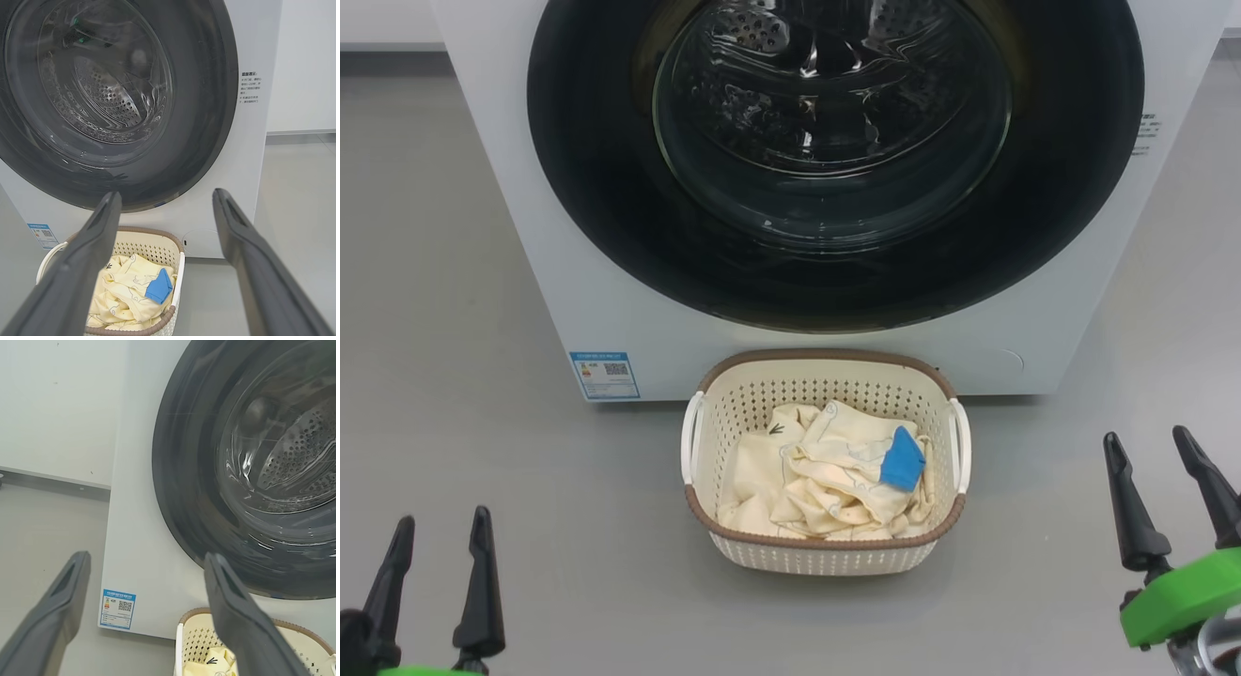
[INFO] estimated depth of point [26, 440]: 41.9 inches
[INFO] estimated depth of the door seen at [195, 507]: 18.2 inches
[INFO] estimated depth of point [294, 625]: 23.0 inches
